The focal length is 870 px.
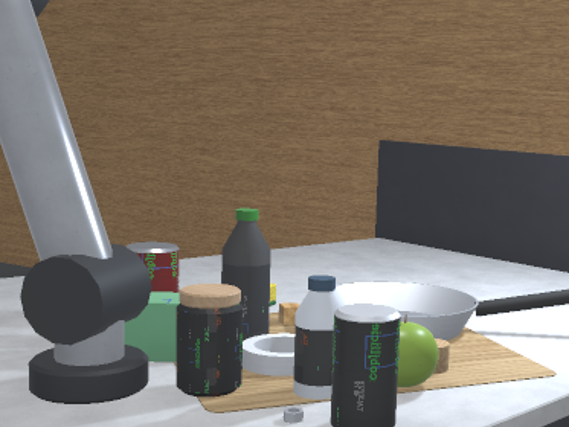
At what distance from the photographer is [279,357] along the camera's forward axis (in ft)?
3.423

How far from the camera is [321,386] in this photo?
0.960m

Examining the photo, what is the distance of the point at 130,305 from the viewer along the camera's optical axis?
995 millimetres

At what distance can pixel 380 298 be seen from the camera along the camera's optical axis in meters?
1.380

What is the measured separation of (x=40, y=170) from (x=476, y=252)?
3.950 ft

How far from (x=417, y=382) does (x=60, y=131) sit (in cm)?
47.0

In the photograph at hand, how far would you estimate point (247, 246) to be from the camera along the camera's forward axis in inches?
46.29

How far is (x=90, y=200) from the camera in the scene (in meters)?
0.989

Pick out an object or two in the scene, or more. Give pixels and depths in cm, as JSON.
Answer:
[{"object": "jar", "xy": [209, 340], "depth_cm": 95.8}, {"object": "bottle", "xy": [315, 339], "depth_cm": 95.5}, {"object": "can", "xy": [365, 369], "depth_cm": 84.1}]

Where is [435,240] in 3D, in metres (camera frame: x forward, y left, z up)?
(2.042, -0.355, -0.063)

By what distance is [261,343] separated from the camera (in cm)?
112.1

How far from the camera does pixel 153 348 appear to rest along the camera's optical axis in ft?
3.614

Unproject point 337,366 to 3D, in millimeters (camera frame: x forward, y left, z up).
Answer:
(858, -52, -151)

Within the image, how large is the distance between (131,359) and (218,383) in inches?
4.08
